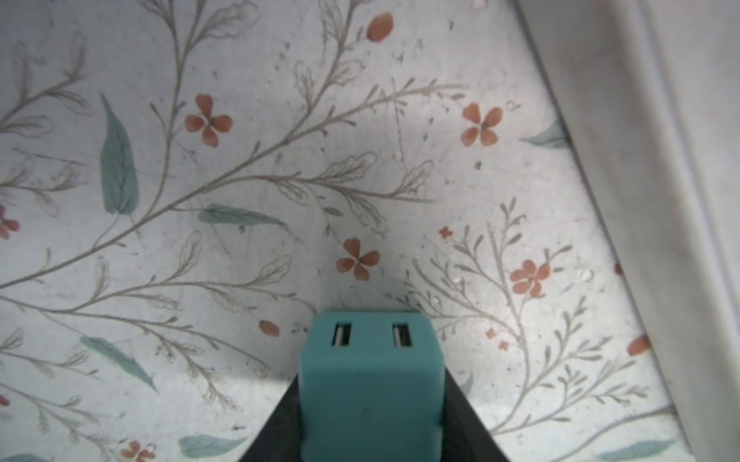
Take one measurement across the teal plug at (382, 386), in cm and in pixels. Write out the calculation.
Physical span ≈ 4.0 cm
Endpoints: (298, 386), (444, 386)
Apparent span = 444 - 298 = 146 px
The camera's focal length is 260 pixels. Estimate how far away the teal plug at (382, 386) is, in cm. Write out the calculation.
Distance from the camera = focal length · physical span / apparent span = 260 · 4.0 / 146 = 7.1 cm
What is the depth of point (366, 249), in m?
0.089
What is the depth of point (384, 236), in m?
0.087
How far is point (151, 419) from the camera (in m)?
0.111
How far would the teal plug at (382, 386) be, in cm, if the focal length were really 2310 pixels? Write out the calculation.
Distance from the camera = focal length · physical span / apparent span = 2310 · 4.0 / 146 = 63.3 cm
